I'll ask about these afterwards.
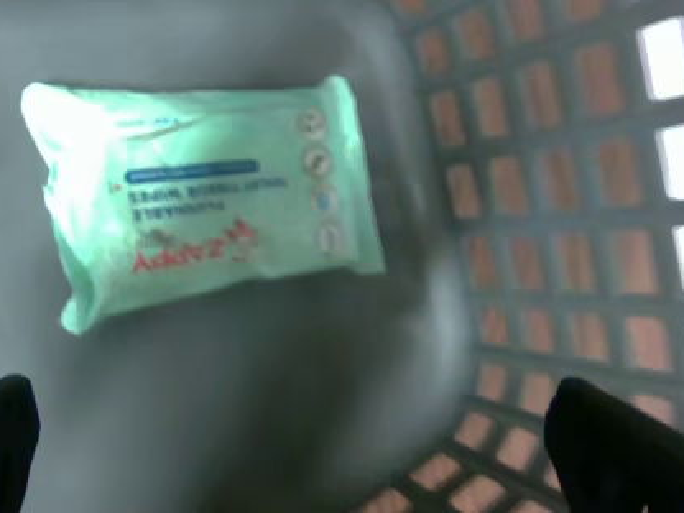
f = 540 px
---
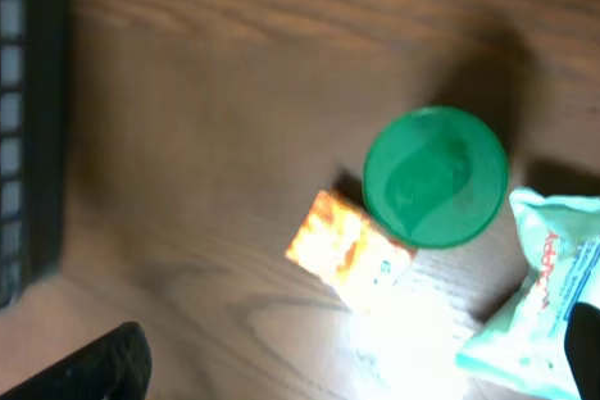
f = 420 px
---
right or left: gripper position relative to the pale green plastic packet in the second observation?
left
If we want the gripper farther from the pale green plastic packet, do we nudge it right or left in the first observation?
right
